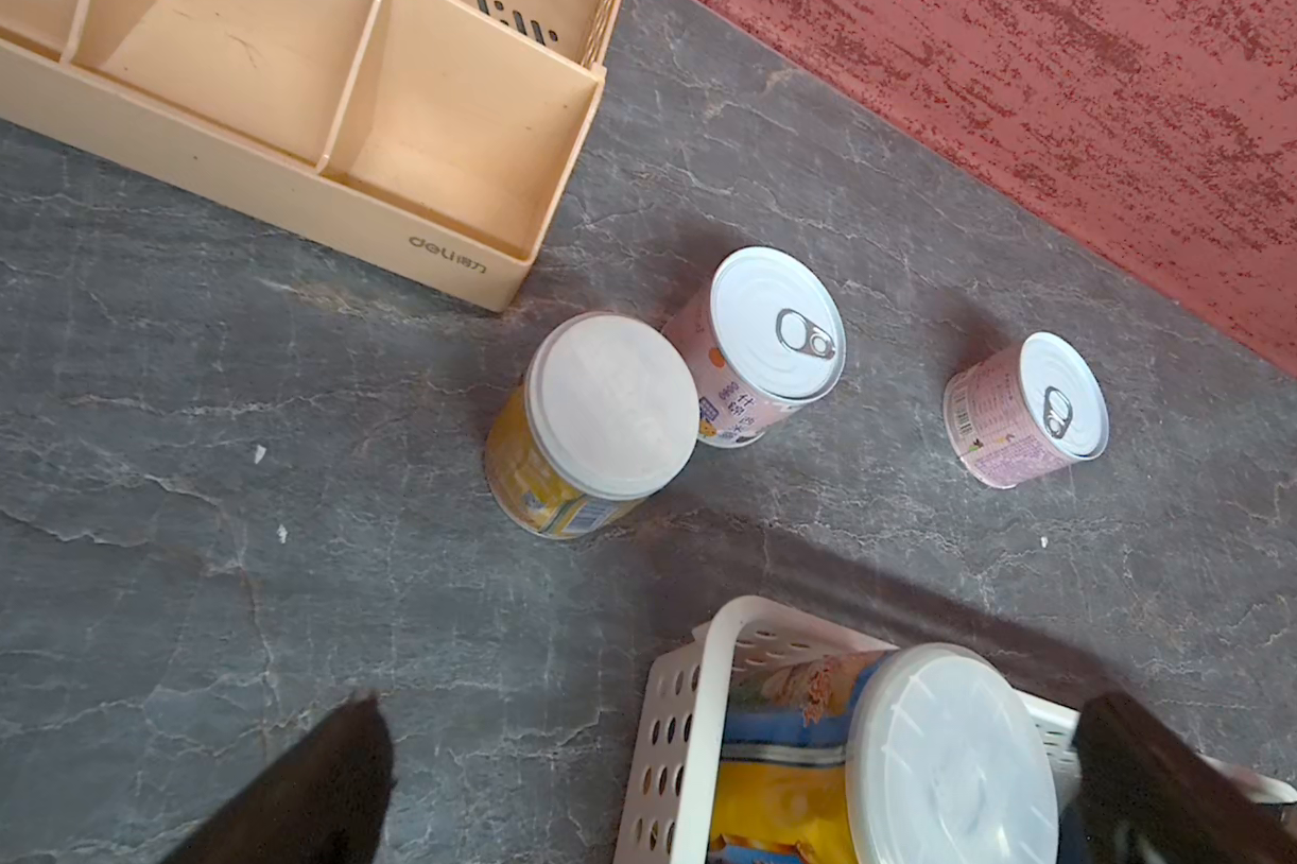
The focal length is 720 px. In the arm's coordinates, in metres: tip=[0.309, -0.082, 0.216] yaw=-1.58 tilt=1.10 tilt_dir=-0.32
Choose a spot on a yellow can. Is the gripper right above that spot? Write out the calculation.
Yellow can: pixel (591, 421)
Going straight down, the gripper lands at: (429, 767)
Gap right in the picture ≈ 0.020 m
Gap up in the picture ≈ 0.097 m
Picture right, in the arm's axes = (cos(yaw), sin(yaw)) = (cos(-1.58), sin(-1.58)) = (-0.009, -1.000)
Picture up, in the arm's axes = (-sin(yaw), cos(yaw)) = (1.000, -0.009)
Move = gap right × picture right + gap up × picture up = 0.020 × (-0.009, -1.000) + 0.097 × (1.000, -0.009) = (0.097, -0.021) m
New position = tip + move = (0.309, -0.082) + (0.097, -0.021) = (0.406, -0.103) m
Distance to move = √(0.097² + (-0.021)²) = 0.099 m
Lined up (within 0.02 m)? 0.099 ≥ 0.02, so no
